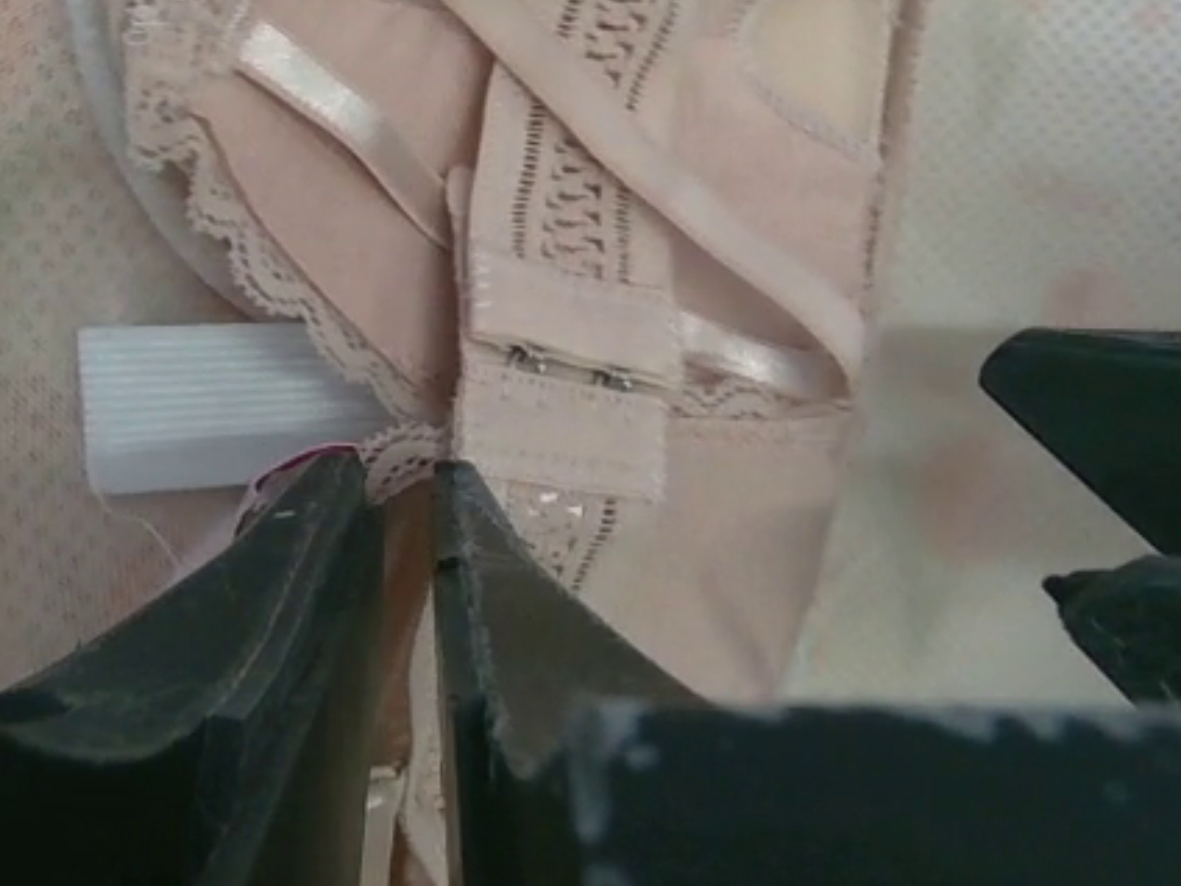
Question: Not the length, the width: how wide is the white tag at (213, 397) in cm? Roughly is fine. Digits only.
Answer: 2

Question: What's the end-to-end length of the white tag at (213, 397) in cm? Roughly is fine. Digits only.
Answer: 4

